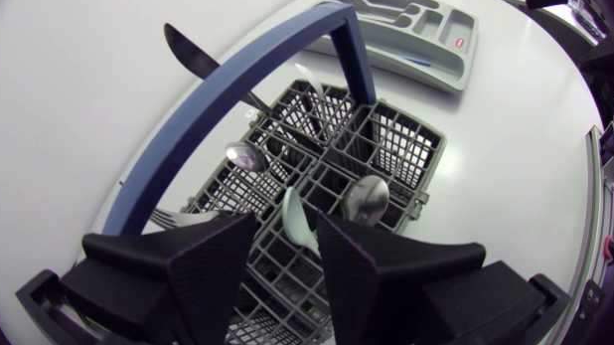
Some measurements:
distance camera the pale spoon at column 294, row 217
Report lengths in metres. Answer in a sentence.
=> Measured from the camera, the pale spoon at column 294, row 217 is 0.117 metres away.
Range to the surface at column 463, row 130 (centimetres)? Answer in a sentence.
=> In camera coordinates, the surface at column 463, row 130 has a depth of 25.5 centimetres.
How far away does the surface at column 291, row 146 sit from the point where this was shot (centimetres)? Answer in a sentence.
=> The z-distance from the camera to the surface at column 291, row 146 is 17.1 centimetres.
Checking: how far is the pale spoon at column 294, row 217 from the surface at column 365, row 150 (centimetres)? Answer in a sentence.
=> The actual distance between the pale spoon at column 294, row 217 and the surface at column 365, row 150 is close to 8.3 centimetres.
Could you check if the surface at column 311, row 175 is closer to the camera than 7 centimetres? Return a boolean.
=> false
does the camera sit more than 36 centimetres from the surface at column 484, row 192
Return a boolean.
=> false
